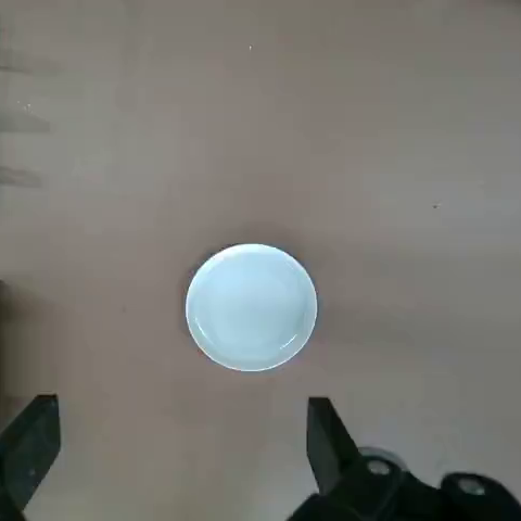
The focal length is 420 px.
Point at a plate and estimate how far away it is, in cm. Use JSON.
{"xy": [251, 308], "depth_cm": 60.3}
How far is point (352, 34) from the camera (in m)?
0.555
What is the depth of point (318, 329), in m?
0.618
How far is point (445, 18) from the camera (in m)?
0.551
